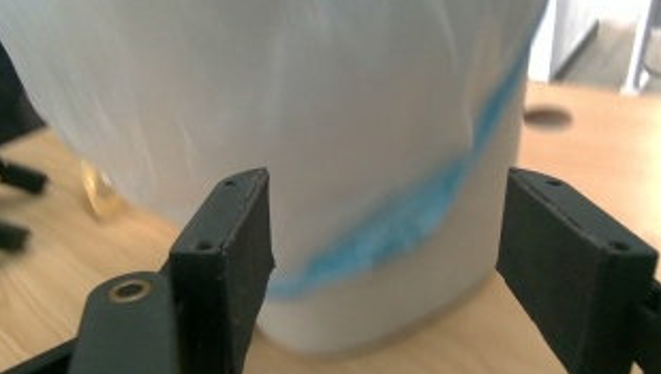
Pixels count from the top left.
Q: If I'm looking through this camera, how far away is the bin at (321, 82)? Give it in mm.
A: 152
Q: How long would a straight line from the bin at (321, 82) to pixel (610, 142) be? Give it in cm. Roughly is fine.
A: 35
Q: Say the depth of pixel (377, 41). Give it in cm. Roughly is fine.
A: 15
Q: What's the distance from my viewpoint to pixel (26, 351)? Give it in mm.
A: 304
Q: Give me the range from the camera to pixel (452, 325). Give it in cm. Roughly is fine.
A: 27
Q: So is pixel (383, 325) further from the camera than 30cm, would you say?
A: no
